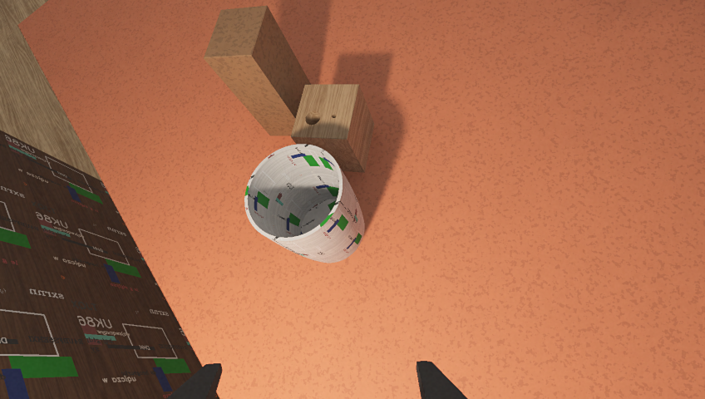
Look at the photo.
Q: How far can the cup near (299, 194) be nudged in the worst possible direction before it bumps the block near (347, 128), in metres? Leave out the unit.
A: 0.03
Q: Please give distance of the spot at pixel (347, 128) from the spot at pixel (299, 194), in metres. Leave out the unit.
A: 0.09
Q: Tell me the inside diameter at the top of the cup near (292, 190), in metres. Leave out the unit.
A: 0.09
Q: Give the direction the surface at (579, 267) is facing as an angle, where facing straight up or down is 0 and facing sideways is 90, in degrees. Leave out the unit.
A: 0
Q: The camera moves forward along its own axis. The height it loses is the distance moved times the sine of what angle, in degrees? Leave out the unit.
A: 63
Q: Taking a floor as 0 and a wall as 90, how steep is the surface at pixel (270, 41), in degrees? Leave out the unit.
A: 90
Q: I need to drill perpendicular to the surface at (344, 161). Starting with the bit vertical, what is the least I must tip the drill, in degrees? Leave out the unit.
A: 90
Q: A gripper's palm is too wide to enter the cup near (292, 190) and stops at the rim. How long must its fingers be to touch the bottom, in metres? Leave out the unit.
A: 0.11
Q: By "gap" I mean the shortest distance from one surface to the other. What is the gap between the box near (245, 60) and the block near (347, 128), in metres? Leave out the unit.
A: 0.02
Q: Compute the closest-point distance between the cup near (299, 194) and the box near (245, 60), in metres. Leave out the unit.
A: 0.09
